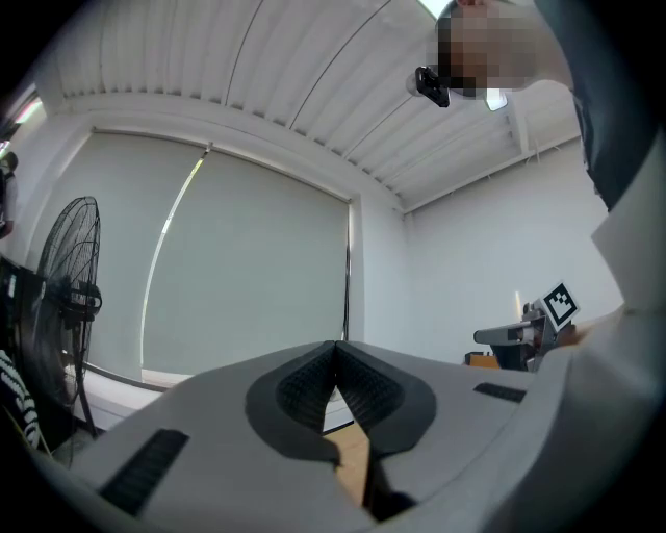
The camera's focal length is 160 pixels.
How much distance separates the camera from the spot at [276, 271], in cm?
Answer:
The spot at [276, 271] sits about 130.4 cm away.
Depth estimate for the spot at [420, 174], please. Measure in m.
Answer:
I'd estimate 1.768 m.
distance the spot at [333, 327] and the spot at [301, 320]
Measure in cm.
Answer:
Looks like 36.2 cm.
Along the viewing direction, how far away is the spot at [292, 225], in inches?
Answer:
It's roughly 58.4 in from the lens.
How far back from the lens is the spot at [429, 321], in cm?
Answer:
The camera is 173.1 cm from the spot at [429, 321].
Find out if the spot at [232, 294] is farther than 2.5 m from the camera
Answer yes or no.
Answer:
no
